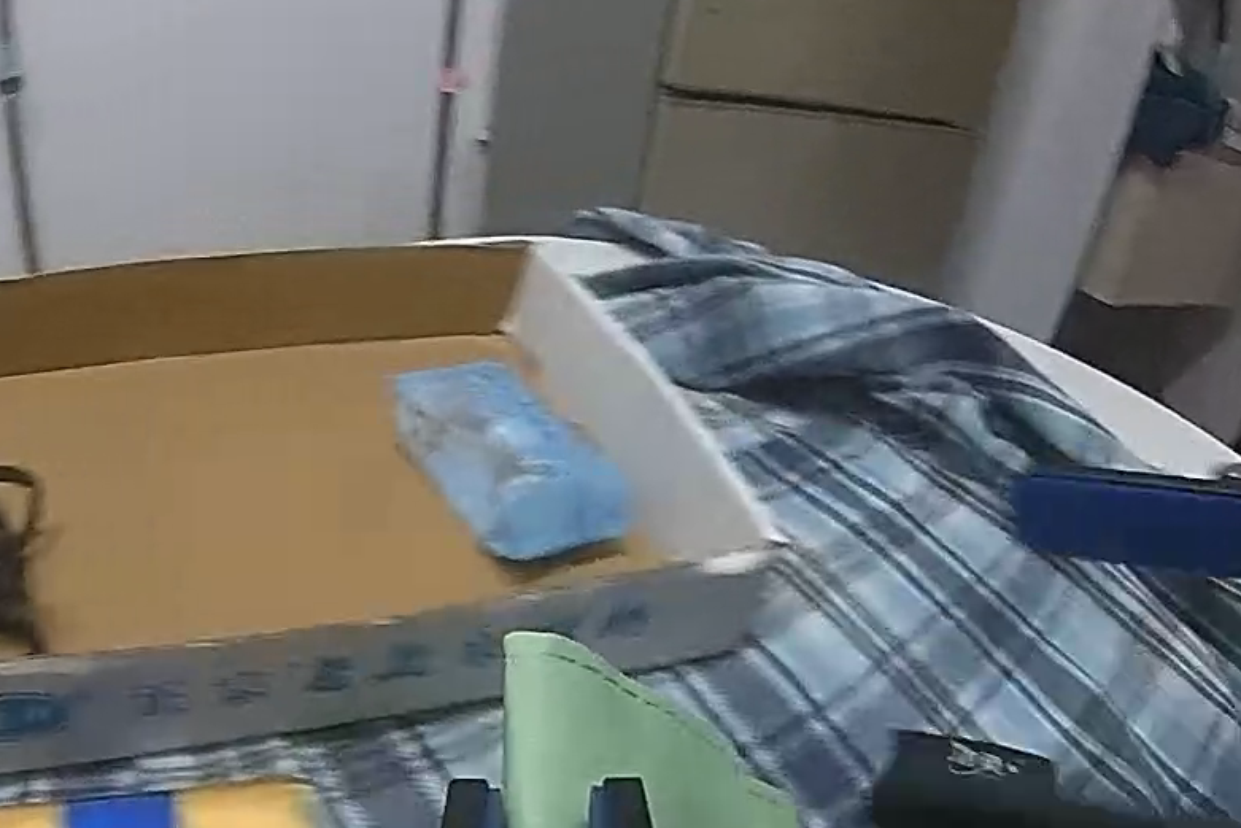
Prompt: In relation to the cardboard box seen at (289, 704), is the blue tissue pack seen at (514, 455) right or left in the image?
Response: right

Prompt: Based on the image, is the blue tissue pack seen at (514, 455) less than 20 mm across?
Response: No

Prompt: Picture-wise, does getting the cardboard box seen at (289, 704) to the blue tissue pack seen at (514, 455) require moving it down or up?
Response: up

